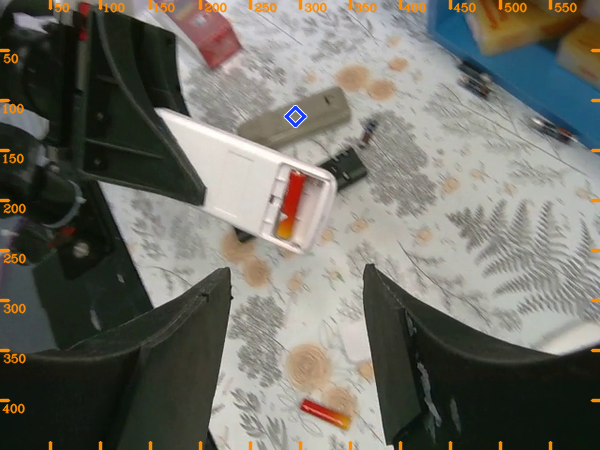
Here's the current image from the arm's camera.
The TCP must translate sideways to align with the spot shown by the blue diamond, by 0.005 metres left.
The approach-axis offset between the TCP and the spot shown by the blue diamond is 0.279 metres.
